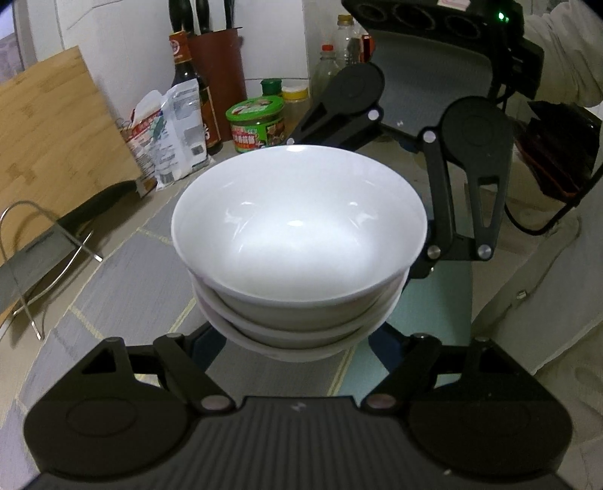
**is the jar near [256, 123] behind the bowls near [297, 241] depth-wise**
Yes.

**At what distance from the camera does the grey mat near [124, 286] appear? Answer in a sentence.**
The grey mat near [124, 286] lies at roughly 11.1 inches from the camera.

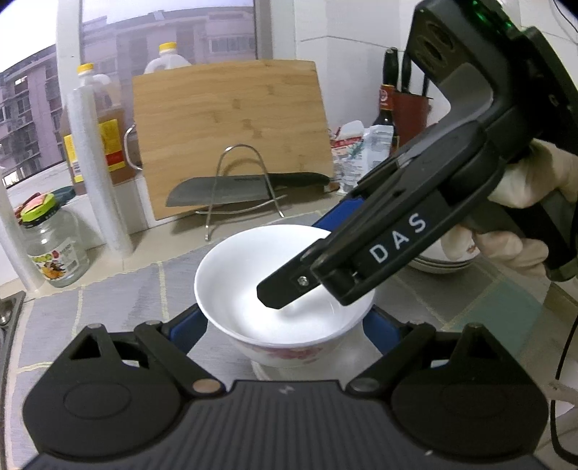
**is the kitchen desk near [170, 246] behind the glossy white ceramic bowl near [234, 289] depth-wise**
Yes.

**At what distance from the camera does pixel [301, 323] appear? Answer in a sentence.**
Pixel [301, 323] lies at roughly 6.7 inches from the camera.

